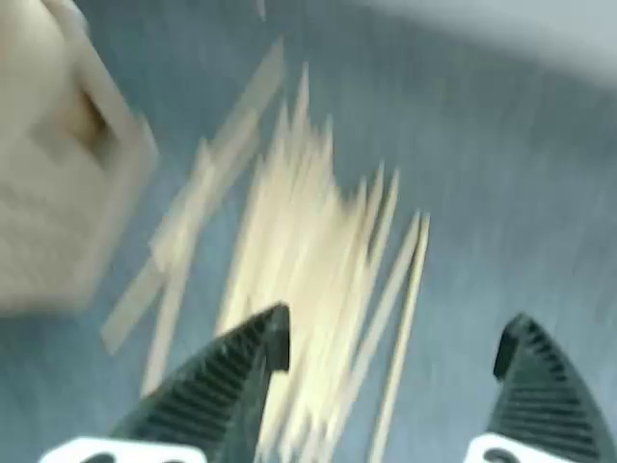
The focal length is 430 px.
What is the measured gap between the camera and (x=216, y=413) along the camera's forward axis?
8.5cm

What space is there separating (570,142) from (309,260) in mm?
234

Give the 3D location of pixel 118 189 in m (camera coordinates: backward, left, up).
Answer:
(-0.282, 0.131, 0.027)

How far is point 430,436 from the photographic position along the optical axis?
11.77 inches

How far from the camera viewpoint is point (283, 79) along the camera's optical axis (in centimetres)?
33.4

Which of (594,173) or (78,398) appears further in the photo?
(594,173)

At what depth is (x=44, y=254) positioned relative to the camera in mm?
233

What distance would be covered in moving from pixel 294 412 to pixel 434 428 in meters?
0.10

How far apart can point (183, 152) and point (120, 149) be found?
0.164ft

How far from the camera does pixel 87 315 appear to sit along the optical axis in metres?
0.28

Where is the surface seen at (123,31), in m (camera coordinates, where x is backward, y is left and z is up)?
(-0.325, 0.146, 0.149)

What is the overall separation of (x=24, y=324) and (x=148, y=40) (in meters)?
0.22

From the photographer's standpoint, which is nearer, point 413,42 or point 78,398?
point 78,398

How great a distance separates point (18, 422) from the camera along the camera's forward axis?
27.0cm

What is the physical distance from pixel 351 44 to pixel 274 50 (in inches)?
2.42

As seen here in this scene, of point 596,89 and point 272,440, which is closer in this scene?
point 272,440

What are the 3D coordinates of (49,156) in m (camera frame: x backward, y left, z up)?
(-0.202, 0.125, 0.035)

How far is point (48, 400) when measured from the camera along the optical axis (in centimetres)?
27.4

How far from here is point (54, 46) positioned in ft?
0.56

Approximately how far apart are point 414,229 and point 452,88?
0.12m

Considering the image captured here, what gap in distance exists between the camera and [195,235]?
30.1 cm
